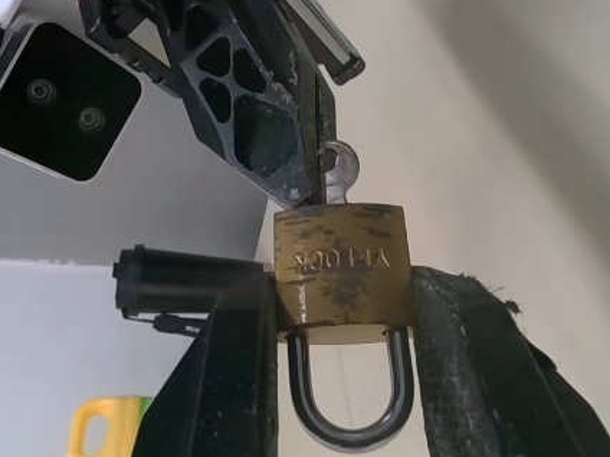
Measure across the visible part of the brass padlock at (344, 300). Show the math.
Real span: about 4.3 cm
Endpoints: (339, 204), (353, 451)
Apparent span = sqrt((353 - 339)^2 + (451 - 204)^2) = 247 px
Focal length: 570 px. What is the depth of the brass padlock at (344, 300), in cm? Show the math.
Distance = focal length * real span / apparent span = 570 * 4.3 / 247 = 9.9 cm
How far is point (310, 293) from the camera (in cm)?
9.6
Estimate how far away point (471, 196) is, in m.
0.238
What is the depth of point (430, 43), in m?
0.291
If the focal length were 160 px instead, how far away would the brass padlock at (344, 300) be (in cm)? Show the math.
Distance = focal length * real span / apparent span = 160 * 4.3 / 247 = 2.8 cm
